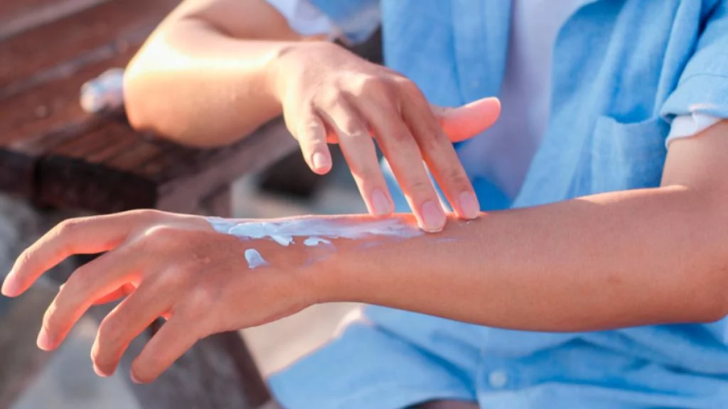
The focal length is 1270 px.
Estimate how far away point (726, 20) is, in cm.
122.4
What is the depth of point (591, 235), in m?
1.199
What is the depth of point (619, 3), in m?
1.335
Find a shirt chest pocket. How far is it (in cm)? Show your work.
Location: (627, 154)
Opposite edges: (589, 177), (669, 128)
Apparent size = sqrt((669 - 589)^2 + (177 - 128)^2) = 94 px
Actual size ≈ 9.5 cm
Depth = focal length * actual size / apparent size = 1270 * 9.5 / 94 = 128.4 cm
